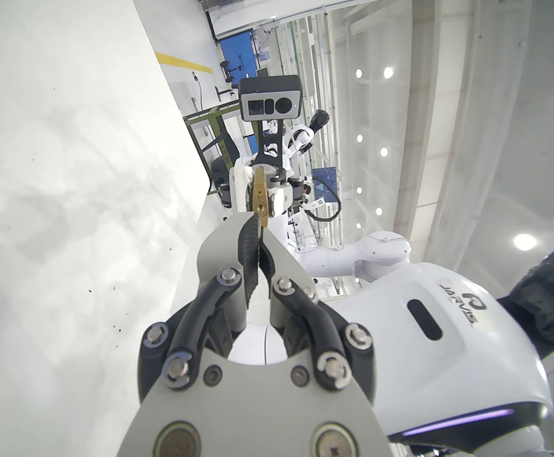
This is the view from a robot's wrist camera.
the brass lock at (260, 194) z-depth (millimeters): 156
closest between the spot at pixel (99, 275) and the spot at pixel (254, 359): spot at pixel (99, 275)
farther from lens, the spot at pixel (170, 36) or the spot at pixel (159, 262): spot at pixel (170, 36)
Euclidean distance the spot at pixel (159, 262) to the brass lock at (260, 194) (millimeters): 277
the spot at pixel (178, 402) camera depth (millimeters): 52
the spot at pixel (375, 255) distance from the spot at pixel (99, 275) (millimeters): 546
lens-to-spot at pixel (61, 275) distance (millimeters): 194
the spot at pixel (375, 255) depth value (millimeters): 509
